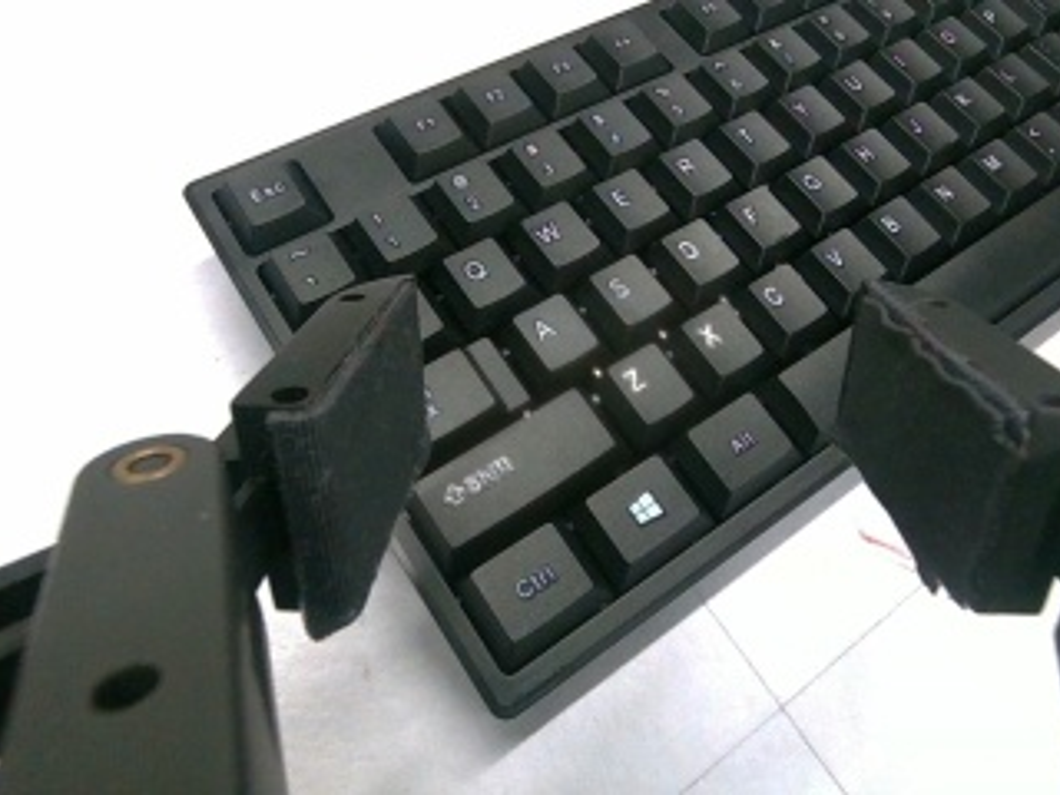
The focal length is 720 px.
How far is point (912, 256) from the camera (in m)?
0.162
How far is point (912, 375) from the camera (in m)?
0.088
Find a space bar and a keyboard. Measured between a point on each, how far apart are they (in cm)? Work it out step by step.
Space bar: pixel (1028, 253), depth: about 16.9 cm
Keyboard: pixel (640, 197), depth: about 15.9 cm
Gap in the image plane: about 9.3 cm
Depth gap = 16.9 - 15.9 = 1.0 cm
Straight-line distance = sqrt(gap in the image plane^2 + depth gap^2) = sqrt(9.3^2 + 1.0^2) = 9.4 cm
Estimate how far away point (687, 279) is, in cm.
15.2
